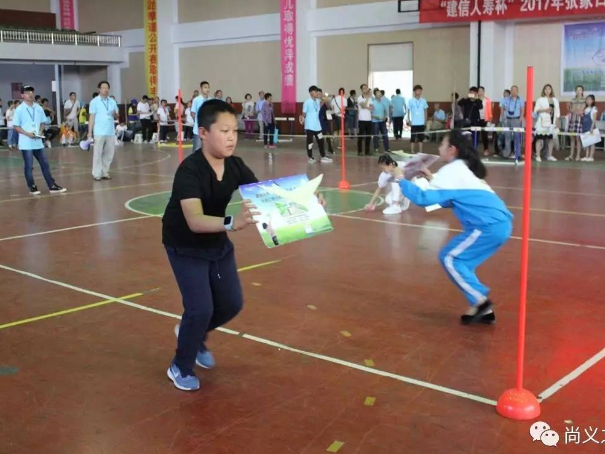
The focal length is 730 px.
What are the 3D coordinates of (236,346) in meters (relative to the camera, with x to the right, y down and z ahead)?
(-0.51, 0.91, 5.61)

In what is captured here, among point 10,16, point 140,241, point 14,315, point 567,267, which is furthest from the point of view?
point 10,16

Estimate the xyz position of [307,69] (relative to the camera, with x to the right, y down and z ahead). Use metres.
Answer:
(0.21, -6.41, 29.80)

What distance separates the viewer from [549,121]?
1844cm

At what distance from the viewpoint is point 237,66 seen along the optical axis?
32.8 metres

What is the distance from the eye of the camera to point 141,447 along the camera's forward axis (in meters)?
4.00

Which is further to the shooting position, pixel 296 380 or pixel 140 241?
pixel 140 241

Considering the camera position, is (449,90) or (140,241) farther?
(449,90)

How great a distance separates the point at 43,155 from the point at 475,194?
9873 millimetres

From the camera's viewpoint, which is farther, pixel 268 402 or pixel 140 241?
pixel 140 241

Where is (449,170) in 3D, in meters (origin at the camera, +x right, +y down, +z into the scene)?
(1.15, -0.45, 5.76)

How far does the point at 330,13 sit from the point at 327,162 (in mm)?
11482

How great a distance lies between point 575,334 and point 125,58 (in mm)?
34469

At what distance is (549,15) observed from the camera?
22.8 m

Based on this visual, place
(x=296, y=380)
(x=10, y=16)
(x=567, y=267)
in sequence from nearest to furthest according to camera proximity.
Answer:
(x=296, y=380) < (x=567, y=267) < (x=10, y=16)

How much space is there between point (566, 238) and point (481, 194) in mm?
3971

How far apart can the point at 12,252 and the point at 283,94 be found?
22708mm

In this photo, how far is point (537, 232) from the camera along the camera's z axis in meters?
9.71

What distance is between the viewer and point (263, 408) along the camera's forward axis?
448cm

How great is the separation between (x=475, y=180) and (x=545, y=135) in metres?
14.1

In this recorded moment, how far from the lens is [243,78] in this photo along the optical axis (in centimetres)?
3265

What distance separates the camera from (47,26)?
128 ft

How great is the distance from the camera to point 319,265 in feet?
26.5
